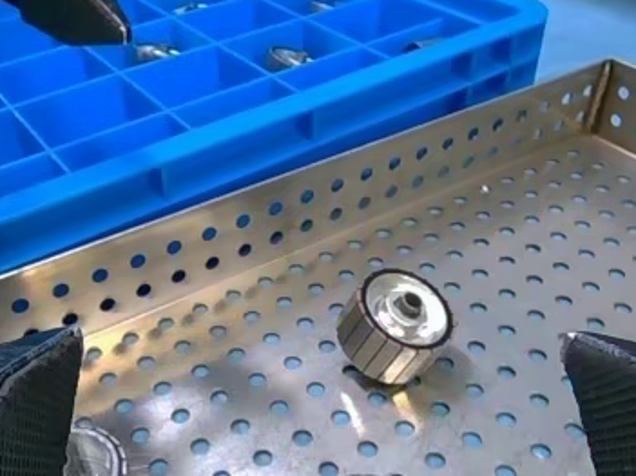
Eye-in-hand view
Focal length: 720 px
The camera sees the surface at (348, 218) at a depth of 31.9 cm.
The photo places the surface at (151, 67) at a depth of 36.8 cm.
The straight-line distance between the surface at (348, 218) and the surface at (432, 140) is 5.0 cm.
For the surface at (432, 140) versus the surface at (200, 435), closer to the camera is the surface at (200, 435).
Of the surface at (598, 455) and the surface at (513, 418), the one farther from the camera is the surface at (513, 418).
